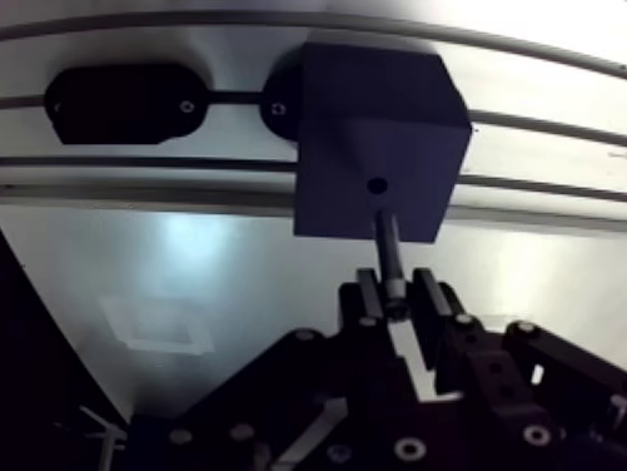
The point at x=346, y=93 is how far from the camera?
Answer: 20.5 centimetres
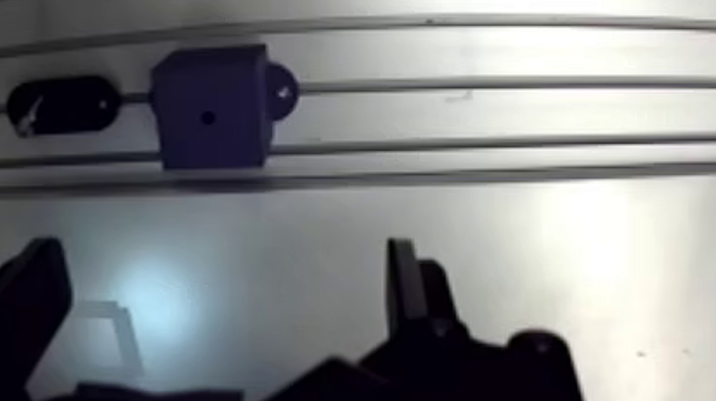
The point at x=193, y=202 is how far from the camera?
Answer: 54.1 centimetres
